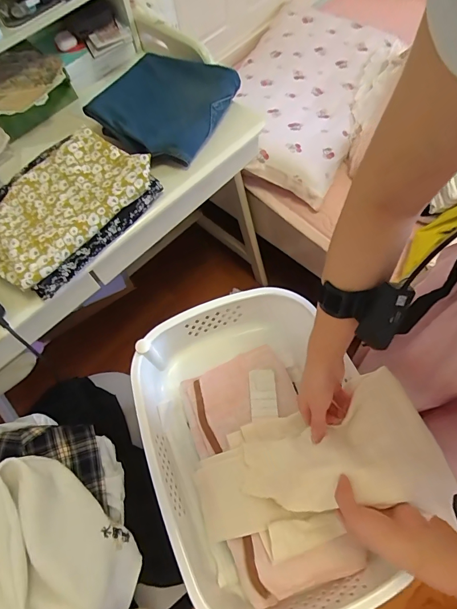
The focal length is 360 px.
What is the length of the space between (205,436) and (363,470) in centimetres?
23.7

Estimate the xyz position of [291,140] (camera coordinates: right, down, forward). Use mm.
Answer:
(157, -411, 933)

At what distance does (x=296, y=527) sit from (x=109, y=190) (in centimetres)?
58.8

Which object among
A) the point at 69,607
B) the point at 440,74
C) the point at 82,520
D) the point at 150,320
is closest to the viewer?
the point at 440,74

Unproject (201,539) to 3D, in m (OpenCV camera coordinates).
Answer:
(-0.040, 0.342, 0.515)

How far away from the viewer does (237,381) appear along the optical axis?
1.990 ft

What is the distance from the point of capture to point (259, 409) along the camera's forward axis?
0.577 meters

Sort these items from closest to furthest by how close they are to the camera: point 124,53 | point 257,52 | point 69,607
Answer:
point 69,607 < point 124,53 < point 257,52

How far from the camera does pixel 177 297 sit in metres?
1.383

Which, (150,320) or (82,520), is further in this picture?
(150,320)

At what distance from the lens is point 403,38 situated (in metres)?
1.063

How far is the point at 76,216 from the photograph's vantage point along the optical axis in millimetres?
598

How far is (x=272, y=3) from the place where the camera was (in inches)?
42.93

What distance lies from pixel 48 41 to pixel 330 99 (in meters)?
0.708

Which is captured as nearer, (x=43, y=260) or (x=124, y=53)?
(x=43, y=260)

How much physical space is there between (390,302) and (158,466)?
37.7cm

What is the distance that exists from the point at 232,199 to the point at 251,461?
33.03 inches

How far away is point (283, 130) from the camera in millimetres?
943

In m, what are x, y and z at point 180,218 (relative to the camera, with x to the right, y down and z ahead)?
(-0.100, -0.177, 0.750)

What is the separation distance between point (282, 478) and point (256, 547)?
102mm

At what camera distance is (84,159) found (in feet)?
2.134

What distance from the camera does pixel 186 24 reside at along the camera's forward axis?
92.5 cm

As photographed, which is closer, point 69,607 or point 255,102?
point 69,607
